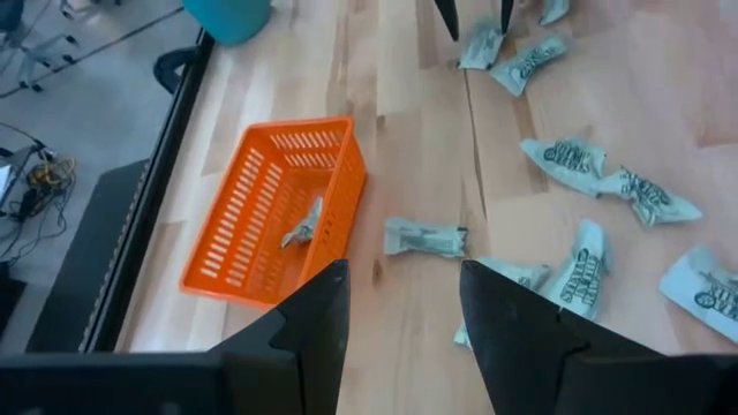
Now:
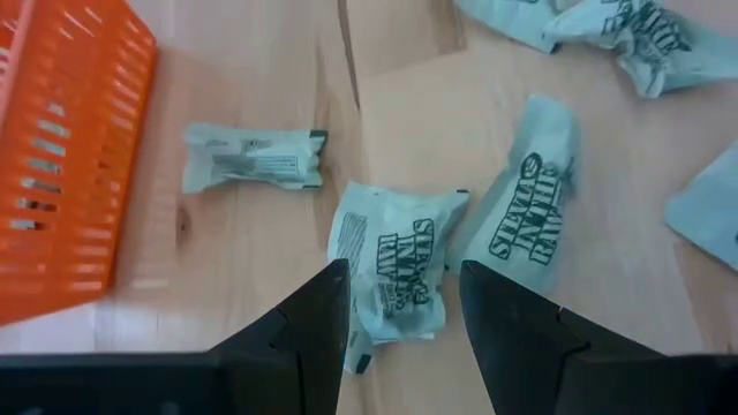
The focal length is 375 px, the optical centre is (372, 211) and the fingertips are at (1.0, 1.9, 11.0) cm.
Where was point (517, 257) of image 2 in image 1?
[575, 301]
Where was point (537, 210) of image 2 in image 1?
[586, 277]
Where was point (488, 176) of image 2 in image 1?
[559, 260]
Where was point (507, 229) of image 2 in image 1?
[570, 286]
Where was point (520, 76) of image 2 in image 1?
[578, 209]
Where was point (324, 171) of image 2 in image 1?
[465, 249]
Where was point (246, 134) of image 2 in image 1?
[420, 225]
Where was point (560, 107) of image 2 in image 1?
[599, 226]
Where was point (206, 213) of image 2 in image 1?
[392, 267]
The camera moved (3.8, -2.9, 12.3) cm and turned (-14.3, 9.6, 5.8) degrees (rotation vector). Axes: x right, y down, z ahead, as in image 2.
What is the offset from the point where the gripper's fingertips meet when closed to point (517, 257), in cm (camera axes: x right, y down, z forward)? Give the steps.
Same point in image 1: (575, 301)
Lens distortion: small
Without the rotation = (575, 301) rotated by (14.3, -9.6, -5.8) degrees = (499, 187)
Parallax in y = 187 − 257 = -70 px
Pixels from centre = 187 − 211 = -24 px
Depth = (focal length × move down − pixels from centre × move ahead) / parallax = (375 × (-2.9) − (-24) × 12.3) / (-70) = (-1087.5 − (-295.2)) / (-70) = -792.3 / (-70) = 11.3 cm
Right of the camera = (x − centre x) × depth / focal length = (517 − 372) × 11.3 / 375 = 4.4 cm
Down from the camera = (y − centre y) × depth / focal length = (257 − 211) × 11.3 / 375 = 1.4 cm
From the fingertips = (right, down, depth) − fingertips = (4.4, 1.4, 11.3) − (1.0, 1.9, 11.0) = (3.4, -0.5, 0.3) cm
Between the fingers? maybe
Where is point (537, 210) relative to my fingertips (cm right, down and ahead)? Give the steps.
Same point in image 1: (586, 277)
Lens distortion: small
Without the rotation = (586, 277) rotated by (14.3, -9.6, -5.8) degrees = (509, 164)
Parallax in y = 164 − 210 = -46 px
Pixels from centre = 164 − 211 = -47 px
Depth = (focal length × move down − pixels from centre × move ahead) / parallax = (375 × (-2.9) − (-47) × 12.3) / (-46) = (-1087.5 − (-578.1)) / (-46) = -509.4 / (-46) = 11.1 cm
Right of the camera = (x − centre x) × depth / focal length = (537 − 372) × 11.1 / 375 = 4.9 cm
Down from the camera = (y − centre y) × depth / focal length = (210 − 211) × 11.1 / 375 = 0.0 cm
From the fingertips = (right, down, depth) − fingertips = (4.9, 0.0, 11.1) − (1.0, 1.9, 11.0) = (3.9, -1.9, 0.1) cm
Between the fingers? maybe
